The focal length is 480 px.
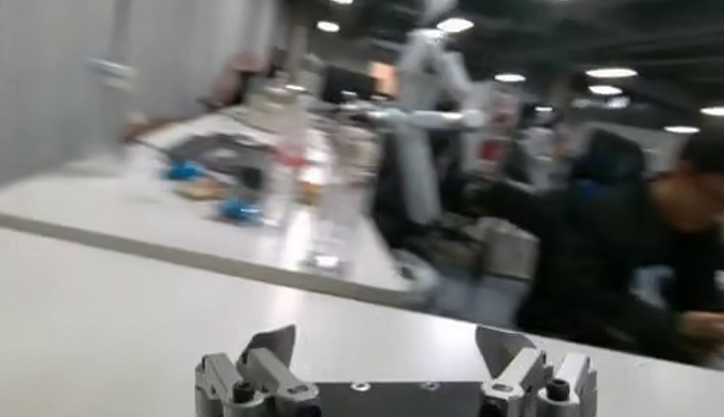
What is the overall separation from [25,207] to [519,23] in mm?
6729

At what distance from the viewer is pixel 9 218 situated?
574 millimetres

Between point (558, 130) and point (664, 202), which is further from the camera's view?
point (558, 130)

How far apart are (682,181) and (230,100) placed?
14.651 feet

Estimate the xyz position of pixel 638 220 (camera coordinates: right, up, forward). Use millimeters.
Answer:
(719, -31, 1239)

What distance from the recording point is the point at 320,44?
6.28 metres

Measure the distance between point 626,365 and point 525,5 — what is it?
659.1 centimetres

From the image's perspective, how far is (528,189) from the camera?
9.485 feet

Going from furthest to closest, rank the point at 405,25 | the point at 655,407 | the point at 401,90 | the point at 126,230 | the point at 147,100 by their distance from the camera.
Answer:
1. the point at 405,25
2. the point at 147,100
3. the point at 401,90
4. the point at 126,230
5. the point at 655,407

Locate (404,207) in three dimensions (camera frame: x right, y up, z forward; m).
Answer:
(0.219, 0.006, 2.473)

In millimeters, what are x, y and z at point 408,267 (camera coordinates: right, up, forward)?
(241, -306, 2456)

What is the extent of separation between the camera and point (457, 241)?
4.26 meters

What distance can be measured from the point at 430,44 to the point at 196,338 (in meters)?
1.92

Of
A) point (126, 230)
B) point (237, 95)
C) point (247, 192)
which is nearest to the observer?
point (126, 230)

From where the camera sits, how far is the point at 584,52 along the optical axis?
631.9 centimetres

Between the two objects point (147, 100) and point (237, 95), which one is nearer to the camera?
point (147, 100)

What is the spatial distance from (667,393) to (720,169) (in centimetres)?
73.1

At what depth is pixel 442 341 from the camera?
553 mm

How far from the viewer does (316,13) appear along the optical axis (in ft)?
20.50

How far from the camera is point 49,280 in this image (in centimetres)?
45.2

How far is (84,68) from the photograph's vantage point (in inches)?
94.62

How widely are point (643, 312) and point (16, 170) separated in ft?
7.73

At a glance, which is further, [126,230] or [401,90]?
[401,90]
